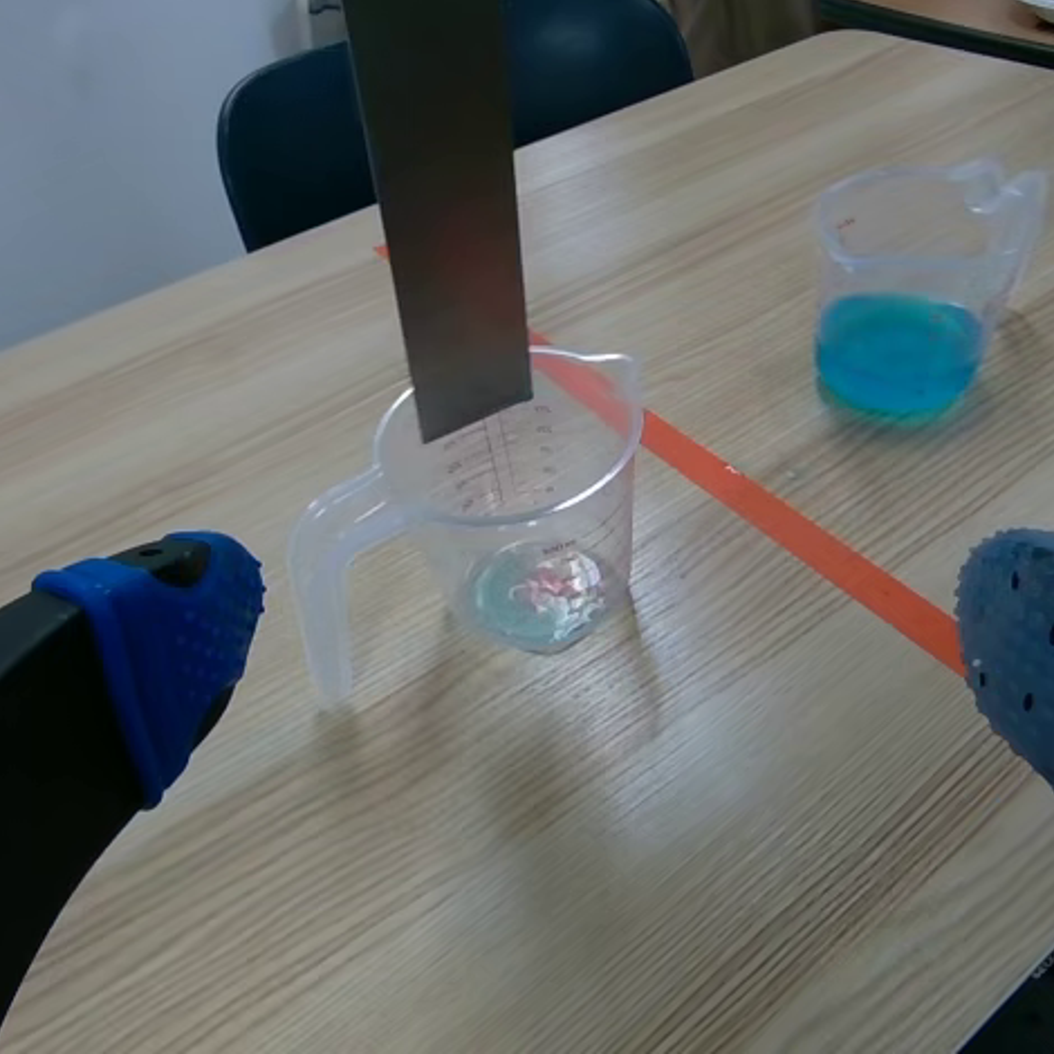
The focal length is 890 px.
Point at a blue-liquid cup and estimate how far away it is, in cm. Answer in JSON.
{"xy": [916, 281], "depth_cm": 37.1}
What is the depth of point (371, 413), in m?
0.470
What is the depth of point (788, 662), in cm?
32.8
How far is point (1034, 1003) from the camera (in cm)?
24.5
